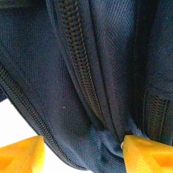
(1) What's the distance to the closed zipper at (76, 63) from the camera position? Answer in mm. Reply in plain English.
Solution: The camera is 77 mm from the closed zipper at (76, 63).
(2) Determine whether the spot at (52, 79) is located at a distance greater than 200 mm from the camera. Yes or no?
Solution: No
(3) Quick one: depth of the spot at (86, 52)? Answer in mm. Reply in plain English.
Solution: The depth is 74 mm.
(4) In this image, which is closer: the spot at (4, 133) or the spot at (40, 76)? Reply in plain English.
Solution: The spot at (40, 76).
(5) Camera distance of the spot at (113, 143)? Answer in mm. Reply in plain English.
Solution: The camera is 101 mm from the spot at (113, 143).
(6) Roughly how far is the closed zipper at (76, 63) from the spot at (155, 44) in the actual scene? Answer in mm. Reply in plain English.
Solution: I'd say 34 mm.
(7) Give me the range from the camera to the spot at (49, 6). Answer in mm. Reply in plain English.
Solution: 68 mm.
